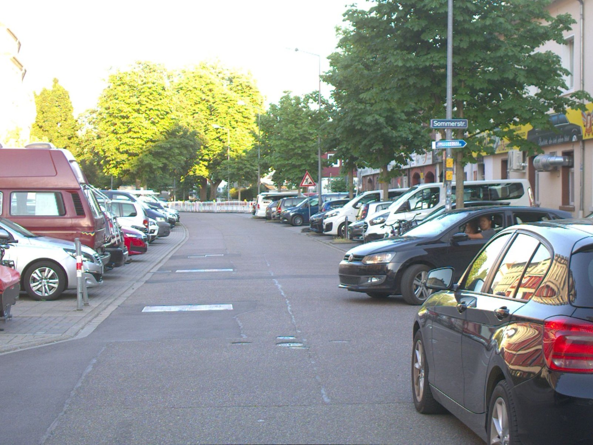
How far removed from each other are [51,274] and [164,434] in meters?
11.8

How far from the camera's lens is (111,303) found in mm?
19060

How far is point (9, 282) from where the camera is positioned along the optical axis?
569 inches

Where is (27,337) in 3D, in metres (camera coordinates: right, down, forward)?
(-3.04, 1.29, 14.33)

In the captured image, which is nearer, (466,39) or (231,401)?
(231,401)

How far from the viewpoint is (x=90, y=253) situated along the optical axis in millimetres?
18364

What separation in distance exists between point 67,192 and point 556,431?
17.4 meters

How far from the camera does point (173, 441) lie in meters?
7.99

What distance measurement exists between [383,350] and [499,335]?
6791 mm

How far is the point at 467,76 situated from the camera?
31284 mm

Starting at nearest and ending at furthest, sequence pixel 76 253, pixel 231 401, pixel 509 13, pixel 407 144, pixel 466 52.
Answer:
pixel 231 401, pixel 76 253, pixel 509 13, pixel 466 52, pixel 407 144

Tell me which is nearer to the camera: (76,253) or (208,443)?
(208,443)

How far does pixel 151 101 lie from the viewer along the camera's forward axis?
7799cm

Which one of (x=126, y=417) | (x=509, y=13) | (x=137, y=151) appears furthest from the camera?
(x=137, y=151)

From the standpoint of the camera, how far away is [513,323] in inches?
242

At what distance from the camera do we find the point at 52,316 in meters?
16.9

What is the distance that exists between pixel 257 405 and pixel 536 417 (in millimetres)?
4003

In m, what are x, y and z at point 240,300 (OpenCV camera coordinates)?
(-0.85, 1.18, 19.40)

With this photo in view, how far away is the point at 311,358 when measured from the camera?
12187 millimetres

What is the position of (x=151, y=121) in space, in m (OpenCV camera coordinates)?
(-8.77, -6.04, 76.41)

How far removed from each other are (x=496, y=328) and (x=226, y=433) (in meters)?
2.88

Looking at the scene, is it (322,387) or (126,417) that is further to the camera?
(322,387)

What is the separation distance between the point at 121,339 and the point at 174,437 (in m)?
6.01
